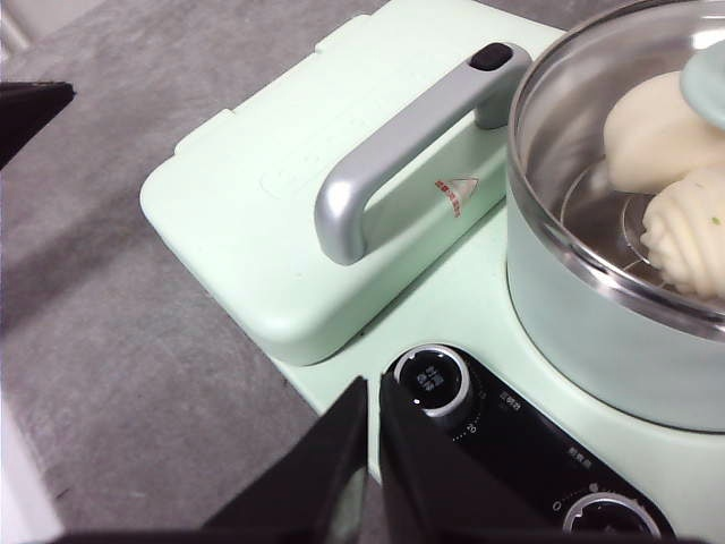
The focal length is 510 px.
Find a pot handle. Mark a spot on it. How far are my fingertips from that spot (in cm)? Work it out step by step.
Where the fingertips would meet: at (375, 393), depth ≈ 12.3 cm
Pot handle: at (482, 84), depth ≈ 23.8 cm
Ahead = object depth − fingertip depth = 23.8 − 12.3 = 11.5 cm
Right of the fingertips ≈ 5.0 cm
Down from the fingertips ≈ -11.6 cm
Straight-line distance = √(ahead² + right² + down²) = √(11.5² + 5.0² + (-11.6)²) = 17.1 cm
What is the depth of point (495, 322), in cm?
24.8
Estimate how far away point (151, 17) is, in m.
0.616
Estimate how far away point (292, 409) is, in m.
0.302
